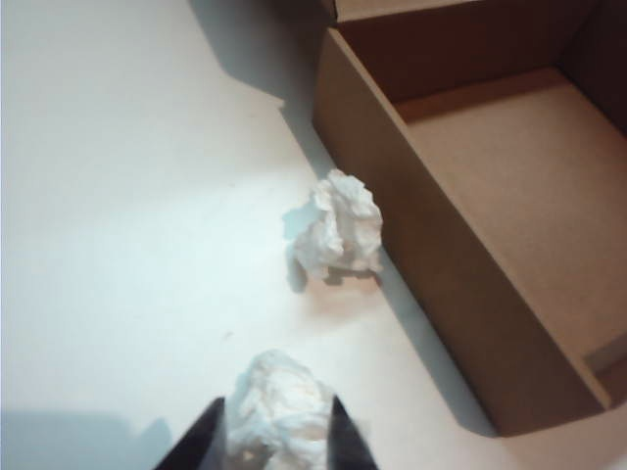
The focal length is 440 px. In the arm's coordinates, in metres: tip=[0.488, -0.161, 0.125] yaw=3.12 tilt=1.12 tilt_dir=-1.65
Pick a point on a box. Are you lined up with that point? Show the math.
Box: pixel (477, 112)
Spot straight below the gripper: (268, 455)
Gap right in the picture: about 0.114 m
Gap up in the picture: about 0.205 m
Picture right, in the arm's axes = (cos(yaw), sin(yaw)) = (cos(3.12), sin(3.12)) = (-1.000, 0.022)
Picture up, in the arm's axes = (-sin(yaw), cos(yaw)) = (-0.022, -1.000)
Move = gap right * picture right + gap up * picture up = 0.114 * (-1.000, 0.022) + 0.205 * (-0.022, -1.000) = (-0.119, -0.202) m
Goal = tip + move = (0.488, -0.161) + (-0.119, -0.202) = (0.369, -0.363) m
Length of the move = sqrt((-0.119)^2 + (-0.202)^2) = 0.234 m
Lined up (within 0.02 m)? 0.234 >= 0.02, so no
